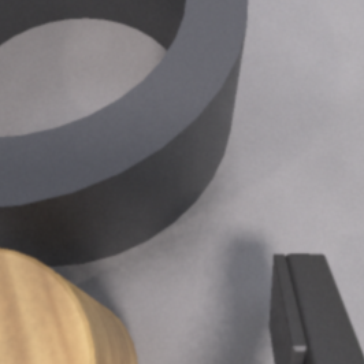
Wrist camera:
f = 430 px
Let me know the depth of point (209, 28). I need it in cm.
Its depth is about 9.4 centimeters.
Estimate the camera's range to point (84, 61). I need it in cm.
15.1 centimeters from the camera.
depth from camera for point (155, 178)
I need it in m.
0.093 meters or so.
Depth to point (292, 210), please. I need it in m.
It's roughly 0.128 meters from the lens.
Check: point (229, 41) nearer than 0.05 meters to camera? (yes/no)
no
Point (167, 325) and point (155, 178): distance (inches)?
I'd say 1.8 inches.
